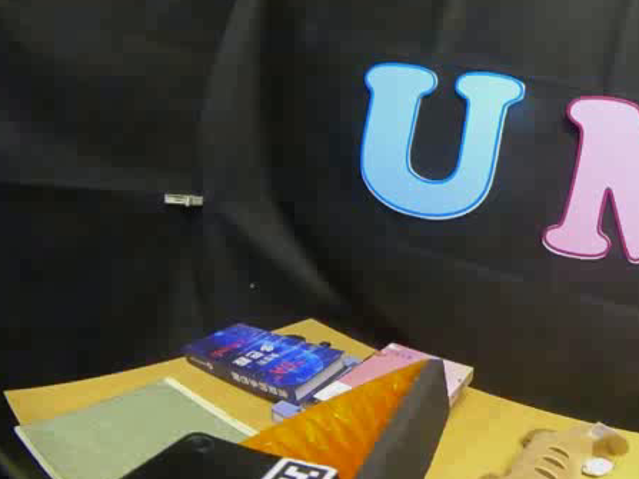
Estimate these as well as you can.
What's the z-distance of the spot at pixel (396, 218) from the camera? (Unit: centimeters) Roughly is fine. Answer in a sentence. Looking through the camera, the spot at pixel (396, 218) is about 93 centimeters away.
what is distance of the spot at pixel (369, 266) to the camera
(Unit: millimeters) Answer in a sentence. Along the camera's viewing axis, the spot at pixel (369, 266) is 1003 millimeters out.
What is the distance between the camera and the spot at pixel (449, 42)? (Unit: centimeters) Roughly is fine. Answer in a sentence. The spot at pixel (449, 42) is at a depth of 79 centimeters.
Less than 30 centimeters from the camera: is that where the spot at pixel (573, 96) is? No.
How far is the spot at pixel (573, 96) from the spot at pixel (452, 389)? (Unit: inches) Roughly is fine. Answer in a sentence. The vector from the spot at pixel (573, 96) to the spot at pixel (452, 389) has a length of 23 inches.
